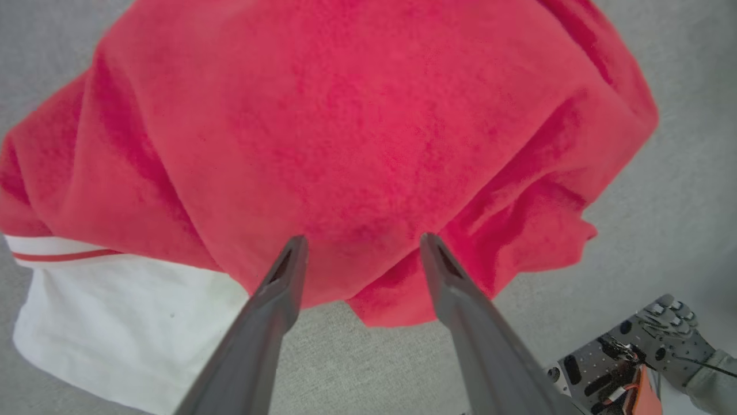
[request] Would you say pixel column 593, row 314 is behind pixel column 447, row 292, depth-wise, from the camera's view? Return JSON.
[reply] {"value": true}
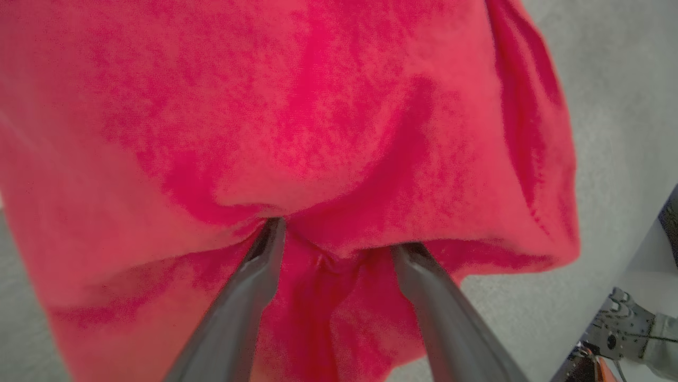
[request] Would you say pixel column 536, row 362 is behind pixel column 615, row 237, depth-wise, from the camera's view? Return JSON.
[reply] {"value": false}
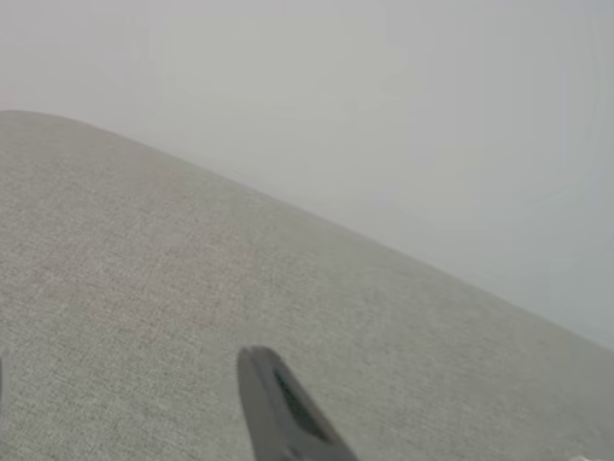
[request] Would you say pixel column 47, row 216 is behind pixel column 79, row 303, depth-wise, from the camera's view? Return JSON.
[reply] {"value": true}
